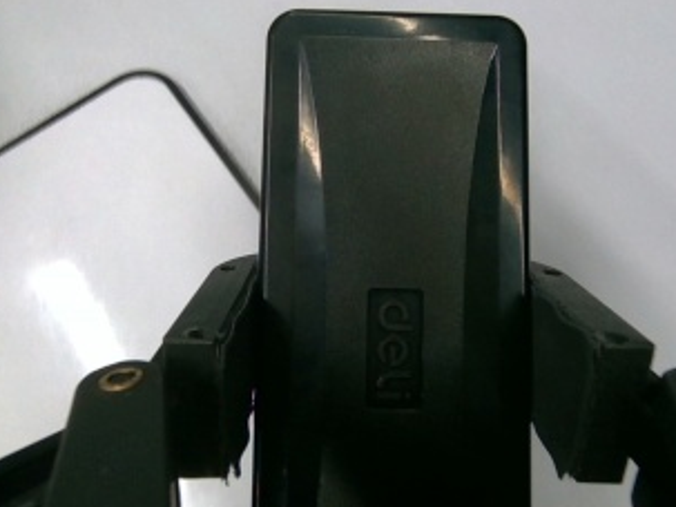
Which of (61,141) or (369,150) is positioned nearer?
(369,150)

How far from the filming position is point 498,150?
78 millimetres

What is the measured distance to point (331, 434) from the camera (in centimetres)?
7.4

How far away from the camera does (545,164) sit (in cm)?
18.6

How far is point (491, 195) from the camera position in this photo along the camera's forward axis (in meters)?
0.077

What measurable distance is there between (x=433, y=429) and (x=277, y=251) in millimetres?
36

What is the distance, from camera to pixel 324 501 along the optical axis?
7.4 cm

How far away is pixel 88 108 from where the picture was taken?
0.675ft

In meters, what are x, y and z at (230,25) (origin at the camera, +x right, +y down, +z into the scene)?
(-0.049, -0.103, 0.219)

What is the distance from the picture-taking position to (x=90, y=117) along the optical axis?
20.4 centimetres

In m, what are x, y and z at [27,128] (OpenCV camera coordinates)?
(-0.134, -0.054, 0.208)

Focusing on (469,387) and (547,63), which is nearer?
(469,387)

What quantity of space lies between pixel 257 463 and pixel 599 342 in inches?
2.08

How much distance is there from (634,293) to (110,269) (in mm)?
188

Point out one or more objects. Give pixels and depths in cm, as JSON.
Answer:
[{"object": "black rectangular eraser", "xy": [396, 244], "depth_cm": 7.7}]

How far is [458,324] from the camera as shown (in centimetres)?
7.5

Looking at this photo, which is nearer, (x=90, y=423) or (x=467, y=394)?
(x=90, y=423)

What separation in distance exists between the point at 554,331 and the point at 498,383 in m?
0.012
